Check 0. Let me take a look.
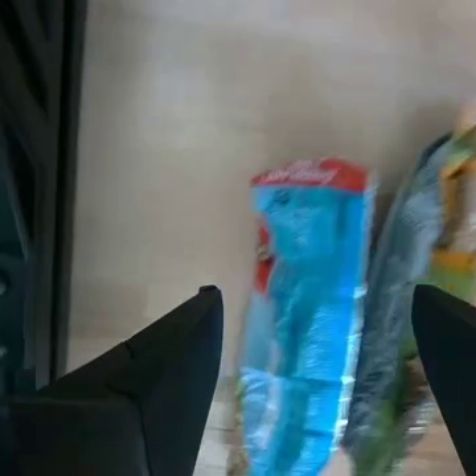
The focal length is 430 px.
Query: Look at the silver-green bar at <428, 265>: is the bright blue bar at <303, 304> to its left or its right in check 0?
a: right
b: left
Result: b
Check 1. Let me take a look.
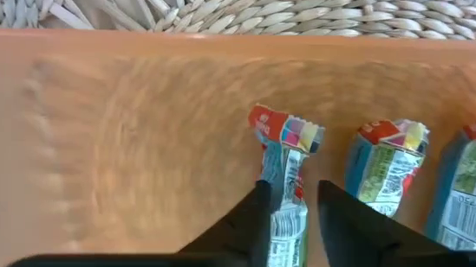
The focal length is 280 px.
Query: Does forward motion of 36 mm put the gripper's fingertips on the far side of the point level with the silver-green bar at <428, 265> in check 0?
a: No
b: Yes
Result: b
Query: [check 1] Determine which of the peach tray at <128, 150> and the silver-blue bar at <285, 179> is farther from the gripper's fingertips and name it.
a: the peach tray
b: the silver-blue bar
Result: a
